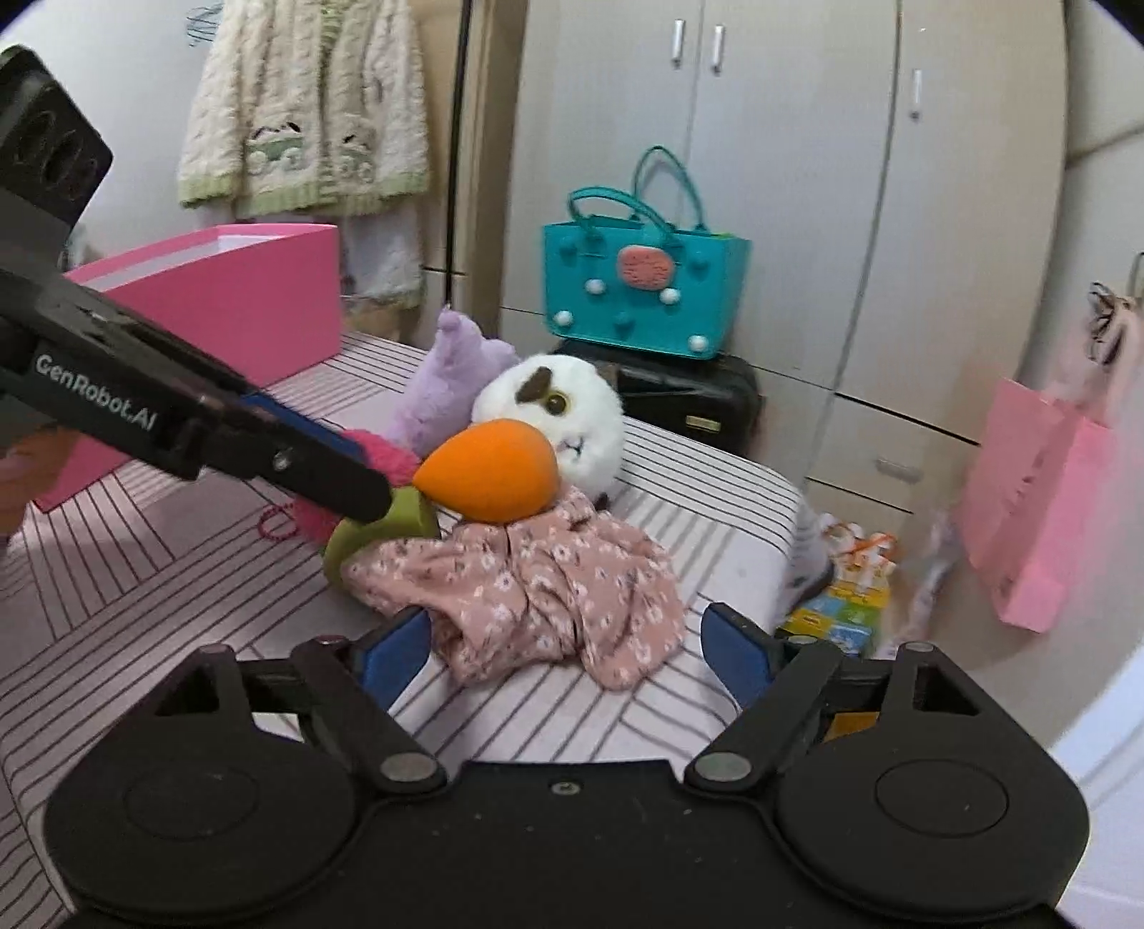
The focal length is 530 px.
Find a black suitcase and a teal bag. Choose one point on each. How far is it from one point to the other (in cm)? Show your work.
Black suitcase: pixel (705, 401), depth ≈ 78.9 cm
Teal bag: pixel (641, 281), depth ≈ 75.5 cm
Gap in the image plane ≈ 20.4 cm
Depth gap = 78.9 − 75.5 = 3.4 cm
Distance = √(gap in the image plane² + depth gap²) = √(20.4² + 3.4²) = 20.7 cm
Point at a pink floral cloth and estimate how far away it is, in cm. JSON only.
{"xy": [570, 582], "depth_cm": 17.1}
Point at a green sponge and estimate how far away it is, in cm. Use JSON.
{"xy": [411, 517], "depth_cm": 18.4}
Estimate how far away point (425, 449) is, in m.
0.263
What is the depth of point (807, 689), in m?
0.075
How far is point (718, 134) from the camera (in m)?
0.749
